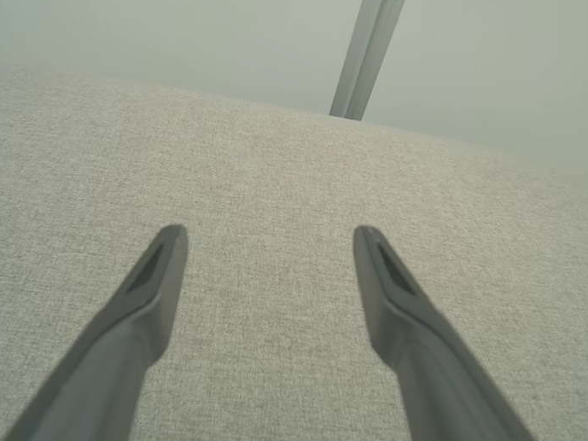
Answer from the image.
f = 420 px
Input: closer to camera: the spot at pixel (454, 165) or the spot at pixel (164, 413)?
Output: Between the spot at pixel (454, 165) and the spot at pixel (164, 413), the one closer to the camera is the spot at pixel (164, 413).
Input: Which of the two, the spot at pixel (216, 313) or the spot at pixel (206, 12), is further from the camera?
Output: Comparing how far the spot at pixel (216, 313) and the spot at pixel (206, 12) are from the camera, the farther is the spot at pixel (206, 12).
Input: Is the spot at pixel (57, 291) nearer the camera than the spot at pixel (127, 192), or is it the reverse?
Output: Between the spot at pixel (57, 291) and the spot at pixel (127, 192), the one closer to the camera is the spot at pixel (57, 291).
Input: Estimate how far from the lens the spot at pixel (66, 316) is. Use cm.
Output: The spot at pixel (66, 316) is at a depth of 18.0 centimeters.
